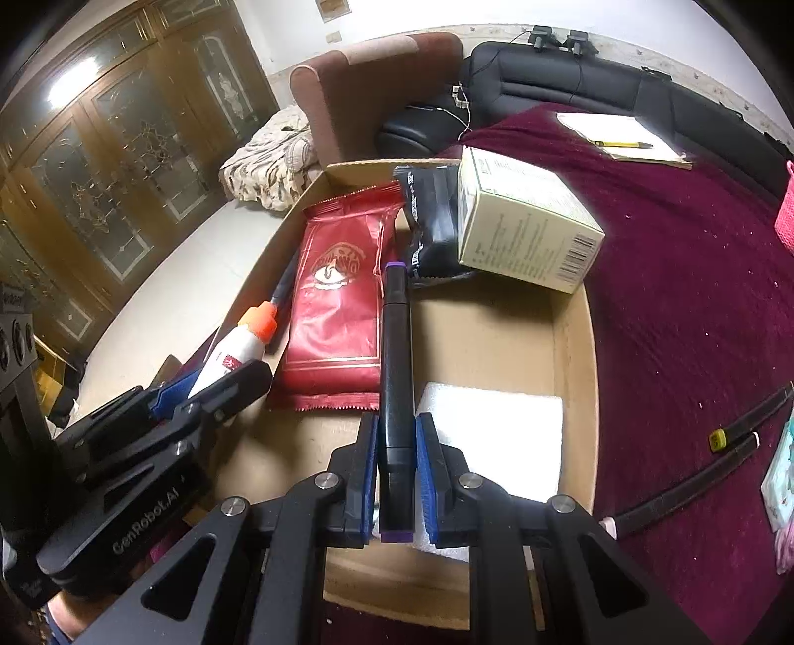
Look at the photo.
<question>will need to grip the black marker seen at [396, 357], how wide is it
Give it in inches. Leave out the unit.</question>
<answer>0.6</answer>
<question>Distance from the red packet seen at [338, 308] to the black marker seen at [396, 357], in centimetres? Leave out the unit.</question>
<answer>5.4</answer>
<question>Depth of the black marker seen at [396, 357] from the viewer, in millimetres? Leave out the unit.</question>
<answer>135</answer>
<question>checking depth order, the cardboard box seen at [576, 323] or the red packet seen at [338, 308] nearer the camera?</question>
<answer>cardboard box</answer>
